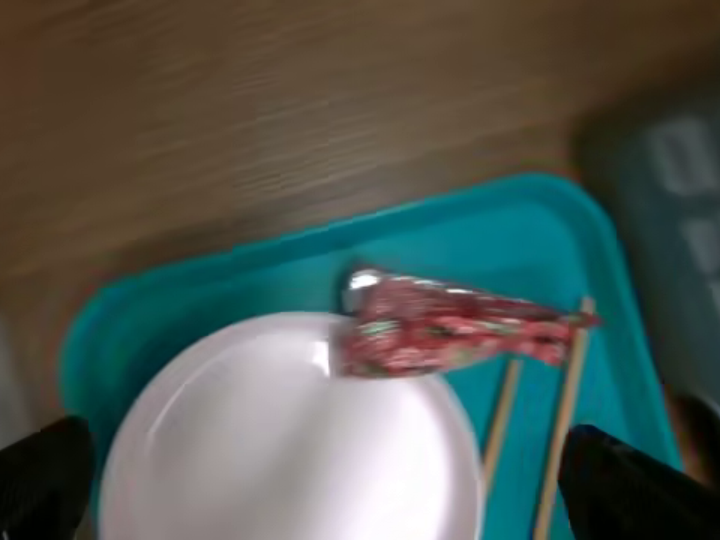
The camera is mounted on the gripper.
1. Can you tell how far the red wrapper seen at (449, 326) is from the camera, in m?
0.236 m.
2. How much is the distance from the red wrapper seen at (449, 326) to the point at (374, 435), in m?
0.076 m.
3. what depth is the point at (659, 95) at
(Unit: m)
0.238 m.
4. ok so the point at (666, 428) and the point at (447, 344), which one is further away from the camera in this shot
The point at (666, 428).
5. Need the farther of the white plate seen at (284, 435) and the point at (582, 180) from the camera.
The point at (582, 180).
6. Determine the distance from the white plate seen at (284, 435) to the point at (447, 344). (Unit: m)
0.100 m.
